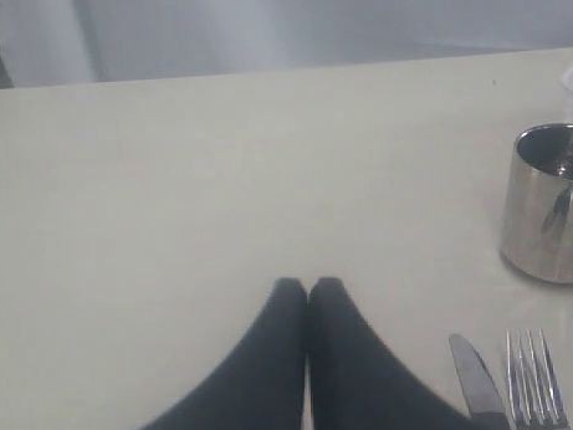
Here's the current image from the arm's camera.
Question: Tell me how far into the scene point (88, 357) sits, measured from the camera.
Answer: Roughly 37.2 cm.

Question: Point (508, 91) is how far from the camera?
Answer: Around 61.1 cm.

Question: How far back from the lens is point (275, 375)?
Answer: 8.1 cm.

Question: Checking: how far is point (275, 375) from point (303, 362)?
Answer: Around 1.3 cm.

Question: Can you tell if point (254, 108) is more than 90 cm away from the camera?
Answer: Nope.

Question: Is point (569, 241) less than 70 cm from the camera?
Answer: Yep.

